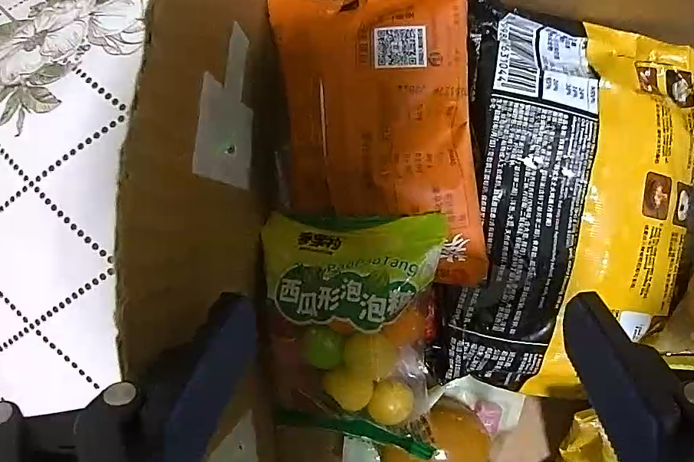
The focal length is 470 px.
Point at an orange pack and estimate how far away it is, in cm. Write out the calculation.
Location: (375, 62)
Endpoints: (291, 138), (468, 124)
Span in pixels = sqrt((468 - 291)**2 + (138 - 124)**2) = 178 px
True span ~ 5.8 cm
Distance from the camera = focal length * true span / span in pixels = 470 * 5.8 / 178 = 15.3 cm
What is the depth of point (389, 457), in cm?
15.4
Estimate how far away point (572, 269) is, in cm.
15.2
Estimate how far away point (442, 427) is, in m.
0.15
